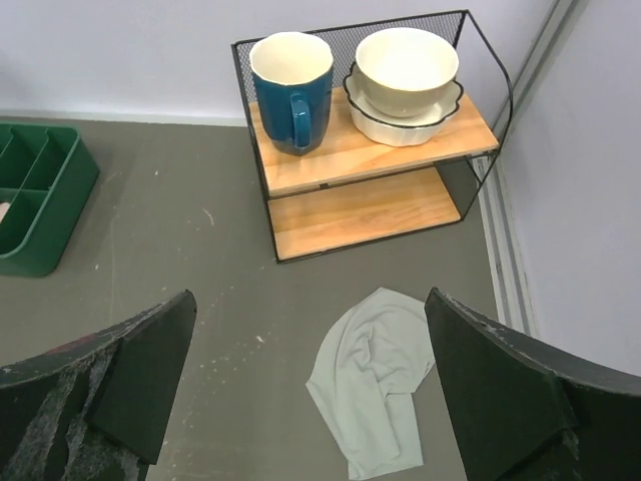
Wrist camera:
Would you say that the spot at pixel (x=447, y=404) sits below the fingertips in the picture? yes
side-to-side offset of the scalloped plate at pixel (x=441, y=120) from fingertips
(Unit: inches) 5.5 in right
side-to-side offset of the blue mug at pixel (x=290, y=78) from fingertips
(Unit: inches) 1.0 in left
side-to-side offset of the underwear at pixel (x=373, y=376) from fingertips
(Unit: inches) 2.8 in right
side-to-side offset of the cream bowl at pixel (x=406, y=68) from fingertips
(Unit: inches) 4.1 in right
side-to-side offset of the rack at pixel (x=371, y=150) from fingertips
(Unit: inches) 2.6 in right
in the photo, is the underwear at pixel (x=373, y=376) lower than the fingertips yes
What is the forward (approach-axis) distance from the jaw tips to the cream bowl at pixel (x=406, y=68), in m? roughly 0.362 m
